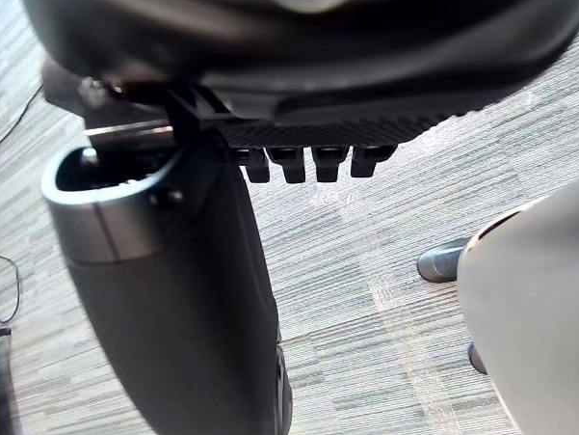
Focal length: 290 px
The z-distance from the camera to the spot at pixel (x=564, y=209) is 0.14 m.
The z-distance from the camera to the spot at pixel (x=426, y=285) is 0.53 m.
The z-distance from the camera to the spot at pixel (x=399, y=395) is 0.53 m.
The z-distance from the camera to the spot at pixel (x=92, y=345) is 0.84 m.
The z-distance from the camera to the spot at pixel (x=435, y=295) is 0.52 m.
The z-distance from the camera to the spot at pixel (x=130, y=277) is 0.04 m.
